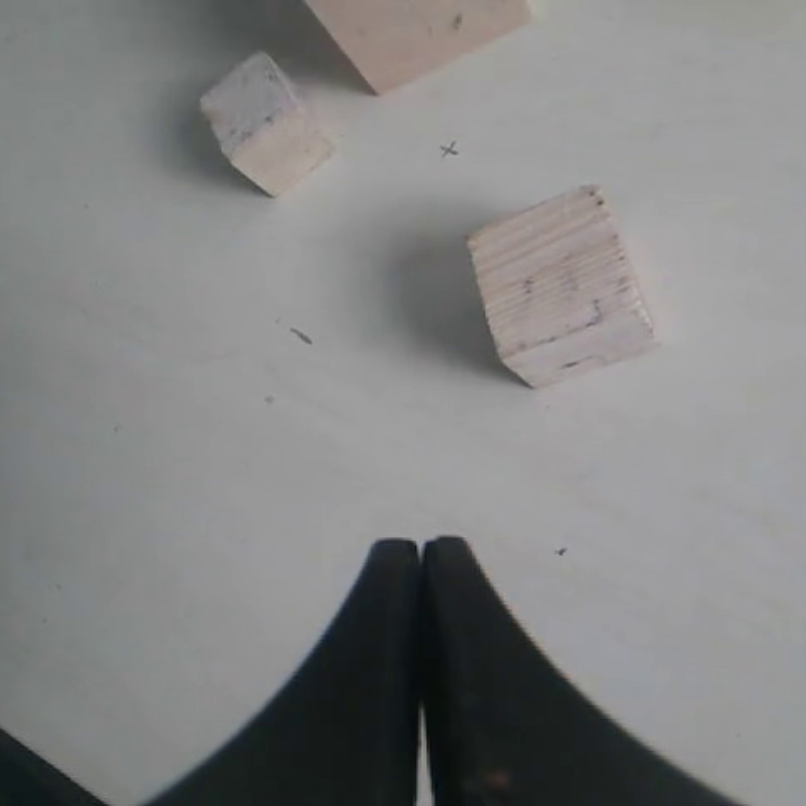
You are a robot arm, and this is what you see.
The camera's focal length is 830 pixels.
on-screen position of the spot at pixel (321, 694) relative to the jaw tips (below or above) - below
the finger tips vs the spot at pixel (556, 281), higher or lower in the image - lower
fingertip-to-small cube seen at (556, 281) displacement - 2 inches to the right, 0 inches up and 7 inches forward
